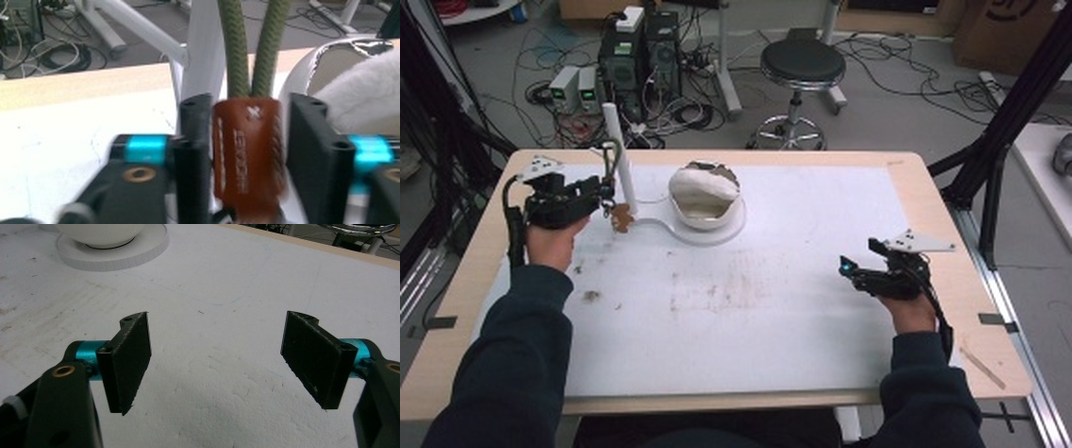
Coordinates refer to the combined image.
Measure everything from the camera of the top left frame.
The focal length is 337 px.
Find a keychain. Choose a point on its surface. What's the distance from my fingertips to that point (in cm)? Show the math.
Where the fingertips would meet: at (249, 143), depth ≈ 11.4 cm
Keychain: at (246, 158), depth ≈ 9.5 cm
Forward = object depth - fingertip depth = 9.5 - 11.4 = -1.9 cm
Right of the fingertips ≈ -0.2 cm
Down from the fingertips ≈ 0.3 cm
Straight-line distance = sqrt(forward^2 + right^2 + down^2) = sqrt((-1.9)^2 + (-0.2)^2 + 0.3^2) = 1.9 cm
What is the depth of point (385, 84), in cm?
18.6
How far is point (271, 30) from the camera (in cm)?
11.2
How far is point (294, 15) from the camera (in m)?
2.406
